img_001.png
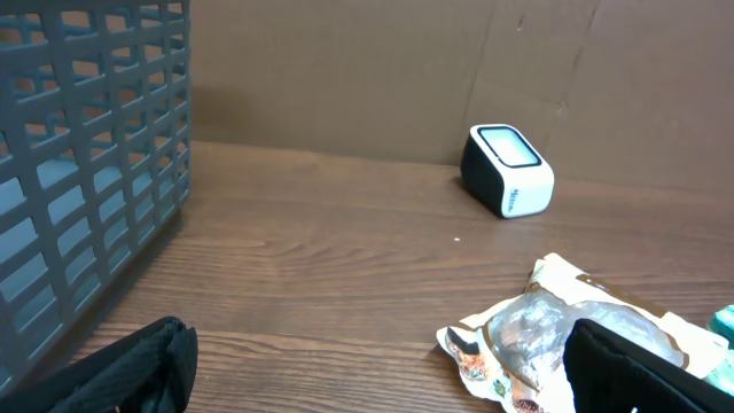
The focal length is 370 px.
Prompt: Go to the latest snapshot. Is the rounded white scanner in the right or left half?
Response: Right

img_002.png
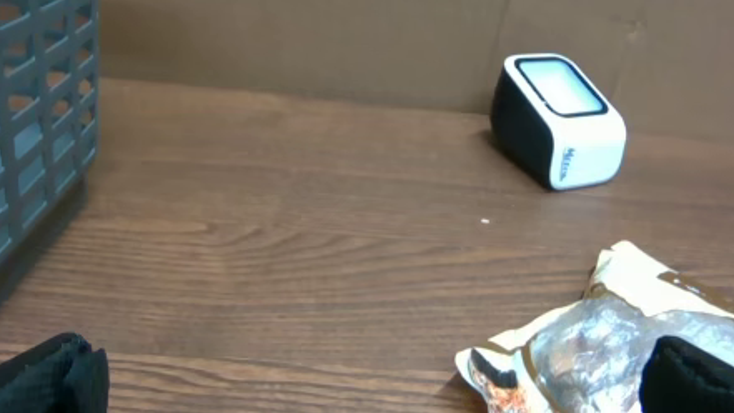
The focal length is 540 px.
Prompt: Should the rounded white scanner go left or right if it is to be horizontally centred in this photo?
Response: Left

